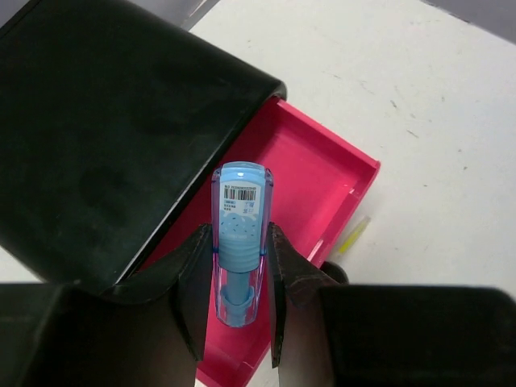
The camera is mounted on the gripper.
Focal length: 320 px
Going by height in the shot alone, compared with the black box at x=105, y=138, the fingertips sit lower.
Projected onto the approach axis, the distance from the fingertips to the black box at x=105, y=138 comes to 6.6 cm.
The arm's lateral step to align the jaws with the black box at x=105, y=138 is 8.4 cm to the left.
